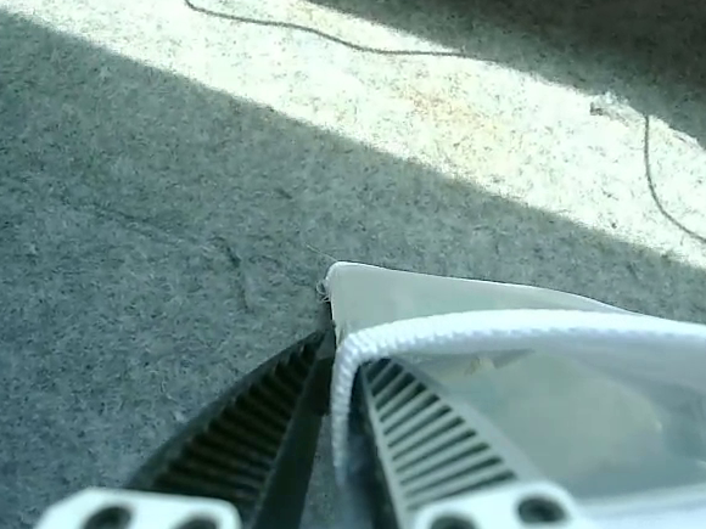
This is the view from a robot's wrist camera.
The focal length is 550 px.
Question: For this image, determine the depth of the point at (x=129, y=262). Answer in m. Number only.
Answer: 0.296

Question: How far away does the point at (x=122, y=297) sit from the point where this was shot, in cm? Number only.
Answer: 29.1

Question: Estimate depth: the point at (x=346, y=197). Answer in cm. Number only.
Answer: 31.8

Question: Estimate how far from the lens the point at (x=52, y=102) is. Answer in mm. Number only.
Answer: 315

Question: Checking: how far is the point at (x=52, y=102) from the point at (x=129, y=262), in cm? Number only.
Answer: 10.6

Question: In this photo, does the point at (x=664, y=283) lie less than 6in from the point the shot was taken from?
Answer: No.

